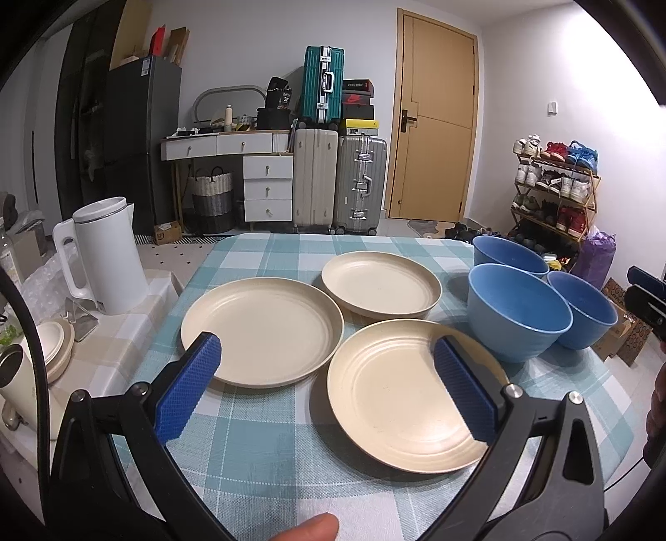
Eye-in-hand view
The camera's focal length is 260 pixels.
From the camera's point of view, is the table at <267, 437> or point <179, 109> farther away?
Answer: Point <179, 109>.
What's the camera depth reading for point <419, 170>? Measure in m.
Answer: 2.70 m.
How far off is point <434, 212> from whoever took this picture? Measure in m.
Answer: 2.97 m.
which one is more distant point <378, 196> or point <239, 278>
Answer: Point <378, 196>.
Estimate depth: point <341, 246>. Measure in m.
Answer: 0.69 m.
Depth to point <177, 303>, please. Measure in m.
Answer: 0.40 m.
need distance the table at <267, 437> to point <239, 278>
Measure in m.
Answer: 0.34 m.
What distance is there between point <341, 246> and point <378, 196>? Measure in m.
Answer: 1.64 m.
